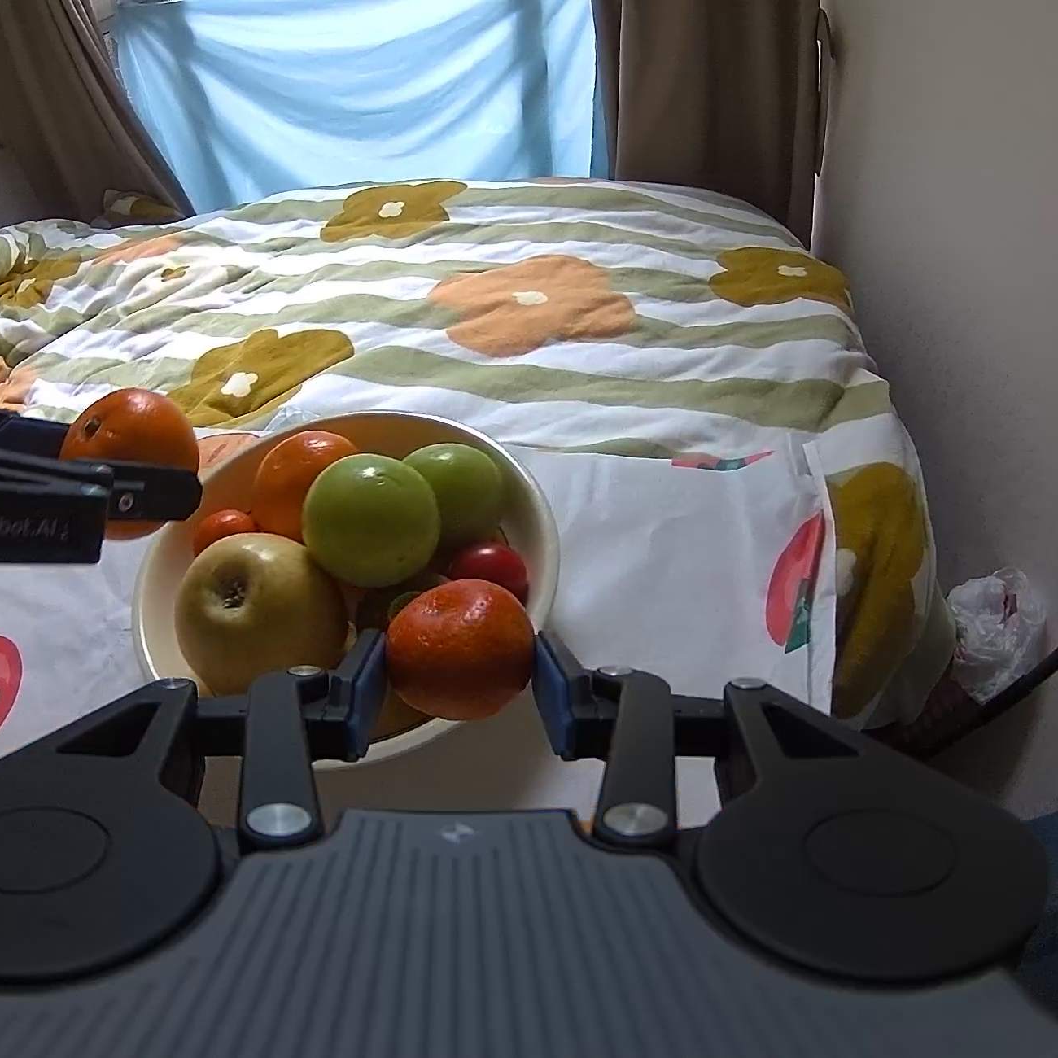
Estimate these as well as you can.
(1) Supposing the image were spun a quarter turn four times, would the yellow apple lie to the left or right of the small tangerine seen at <456, 659>?
Solution: left
(2) If you ran a tape measure from the lens to each object, which of the small tangerine seen at <456, 659> or the yellow apple would give the larger reading?
Solution: the yellow apple
(3) To drag the yellow apple toward the centre of the photo, which way should it be pulled, right or left?
Solution: right
(4) Of the statements the yellow apple is nearer or the small tangerine seen at <456, 659> is nearer, regarding closeness to the lens, which one is an error?
Solution: the yellow apple is nearer
